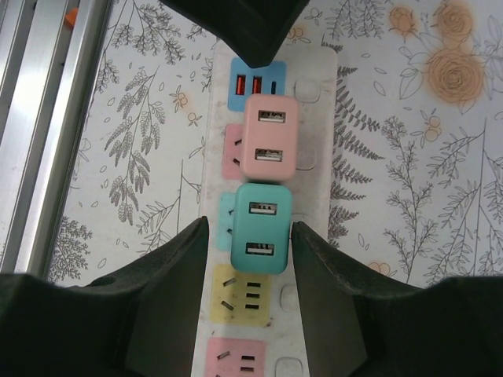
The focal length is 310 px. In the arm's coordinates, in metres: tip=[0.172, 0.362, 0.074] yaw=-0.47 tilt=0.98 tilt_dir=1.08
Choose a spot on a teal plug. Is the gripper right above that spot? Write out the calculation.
Teal plug: at (262, 228)
Where the gripper would land: (249, 226)
Gap right in the image ≈ 0.006 m
Gap up in the image ≈ 0.000 m
Image right, in the arm's axes = (cos(yaw), sin(yaw)) = (cos(-0.47), sin(-0.47)) = (0.892, -0.453)
Image up, in the arm's axes = (-sin(yaw), cos(yaw)) = (0.453, 0.892)
Move = gap right × image right + gap up × image up = 0.006 × (0.892, -0.453) + 0.000 × (0.453, 0.892) = (0.005, -0.003) m
Target = tip + move = (0.172, 0.362) + (0.005, -0.003) = (0.177, 0.359) m
Length of the move = √(0.005² + (-0.003)²) = 0.006 m
Lined up (within 0.02 m)? 0.006 < 0.02, so yes
